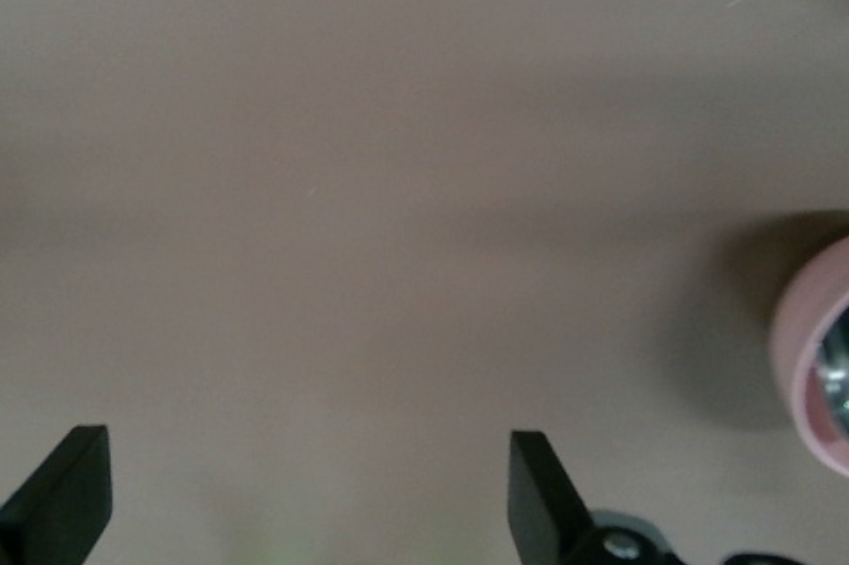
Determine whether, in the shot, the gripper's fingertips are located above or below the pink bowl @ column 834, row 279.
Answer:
below
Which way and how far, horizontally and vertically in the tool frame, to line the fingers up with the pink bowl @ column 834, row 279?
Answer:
right: 333mm, down: 28mm
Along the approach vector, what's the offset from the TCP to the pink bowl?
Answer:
approximately 285mm
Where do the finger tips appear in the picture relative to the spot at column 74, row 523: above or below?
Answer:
above
